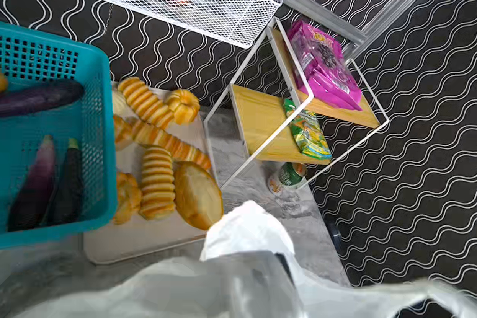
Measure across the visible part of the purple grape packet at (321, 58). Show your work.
True size: about 18.3 cm
Edges: (306, 22), (344, 108)
Apparent size = sqrt((344 - 306)^2 + (108 - 22)^2) = 94 px
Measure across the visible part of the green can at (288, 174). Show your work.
True size: about 12.4 cm
Edges: (268, 186), (305, 166)
Apparent size = sqrt((305 - 268)^2 + (186 - 166)^2) = 42 px
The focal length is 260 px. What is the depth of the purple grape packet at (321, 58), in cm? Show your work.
Depth = focal length * true size / apparent size = 260 * 18.3 / 94 = 50.6 cm
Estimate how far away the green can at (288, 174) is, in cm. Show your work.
Depth = focal length * true size / apparent size = 260 * 12.4 / 42 = 76.8 cm
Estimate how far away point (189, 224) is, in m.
0.550
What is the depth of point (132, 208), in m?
0.467
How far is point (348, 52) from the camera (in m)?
0.849
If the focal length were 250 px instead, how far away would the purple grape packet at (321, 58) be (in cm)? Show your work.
Depth = focal length * true size / apparent size = 250 * 18.3 / 94 = 48.7 cm
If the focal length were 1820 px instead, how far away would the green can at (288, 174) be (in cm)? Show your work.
Depth = focal length * true size / apparent size = 1820 * 12.4 / 42 = 537.3 cm
